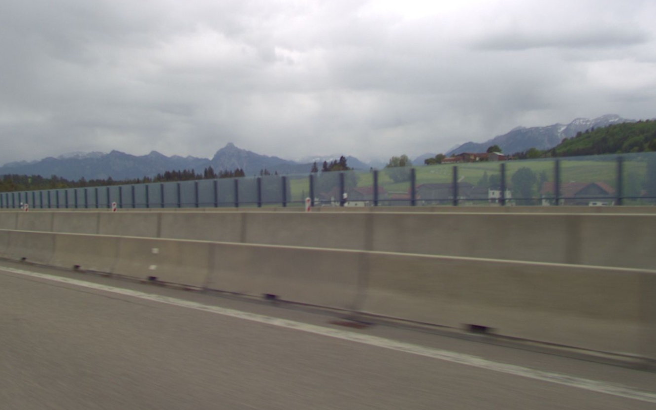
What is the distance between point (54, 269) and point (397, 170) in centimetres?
1640

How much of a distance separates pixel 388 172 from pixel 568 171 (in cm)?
769

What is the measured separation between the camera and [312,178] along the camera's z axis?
2684 cm

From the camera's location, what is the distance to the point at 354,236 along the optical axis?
8.50 m

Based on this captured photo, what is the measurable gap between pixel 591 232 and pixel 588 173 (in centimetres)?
1448

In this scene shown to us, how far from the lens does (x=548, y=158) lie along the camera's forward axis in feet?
66.4

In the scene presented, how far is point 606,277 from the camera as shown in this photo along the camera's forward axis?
4.96m

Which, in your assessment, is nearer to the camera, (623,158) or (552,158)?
(623,158)

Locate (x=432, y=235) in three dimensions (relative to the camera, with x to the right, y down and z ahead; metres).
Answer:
(1.57, 0.45, 7.70)

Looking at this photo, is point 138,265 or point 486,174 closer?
point 138,265

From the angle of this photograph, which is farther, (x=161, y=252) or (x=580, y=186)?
(x=580, y=186)

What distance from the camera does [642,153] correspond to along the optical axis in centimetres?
1844

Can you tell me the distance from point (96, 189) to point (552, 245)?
41.2 metres

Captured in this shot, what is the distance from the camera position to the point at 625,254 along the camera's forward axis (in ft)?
20.7

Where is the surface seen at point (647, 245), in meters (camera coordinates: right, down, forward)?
(3.72, 0.46, 6.21)

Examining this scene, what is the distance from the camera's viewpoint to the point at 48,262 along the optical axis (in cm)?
1151

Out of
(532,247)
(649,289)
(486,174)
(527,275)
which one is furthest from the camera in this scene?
(486,174)

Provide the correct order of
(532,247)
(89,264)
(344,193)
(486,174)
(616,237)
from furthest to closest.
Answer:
(344,193) > (486,174) > (89,264) > (532,247) > (616,237)

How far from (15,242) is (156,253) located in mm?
6881

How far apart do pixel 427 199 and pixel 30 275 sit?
55.4ft

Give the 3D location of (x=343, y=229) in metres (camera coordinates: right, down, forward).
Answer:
(0.25, 0.41, 8.68)

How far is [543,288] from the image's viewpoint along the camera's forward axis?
5.21 meters

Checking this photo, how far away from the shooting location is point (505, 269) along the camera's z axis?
18.0 feet
